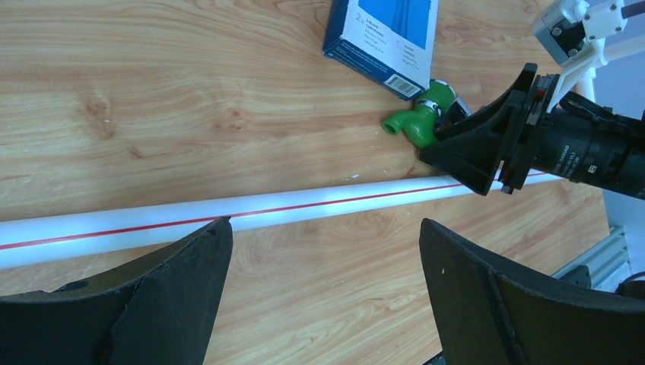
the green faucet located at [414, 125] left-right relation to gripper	right
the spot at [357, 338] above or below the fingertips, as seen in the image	below
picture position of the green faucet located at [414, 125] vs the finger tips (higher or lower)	higher
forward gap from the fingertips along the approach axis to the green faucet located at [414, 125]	182 mm
